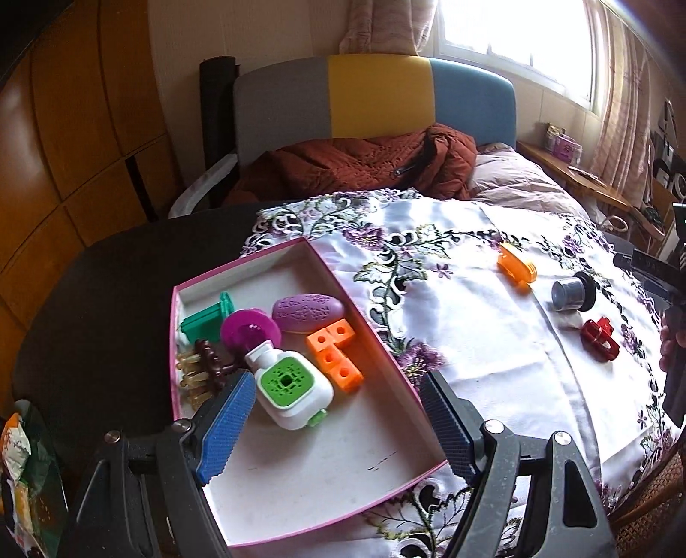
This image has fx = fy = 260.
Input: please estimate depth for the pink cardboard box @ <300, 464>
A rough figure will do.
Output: Its depth is about 0.18 meters.
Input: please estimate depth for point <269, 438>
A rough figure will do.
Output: Its depth is about 0.19 meters.
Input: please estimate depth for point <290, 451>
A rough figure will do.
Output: Its depth is about 0.19 meters.
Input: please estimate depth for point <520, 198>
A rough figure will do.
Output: Its depth is about 0.52 meters.
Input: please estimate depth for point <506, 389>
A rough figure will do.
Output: Its depth is about 0.20 meters.
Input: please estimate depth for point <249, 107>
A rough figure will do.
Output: Its depth is about 0.77 meters.
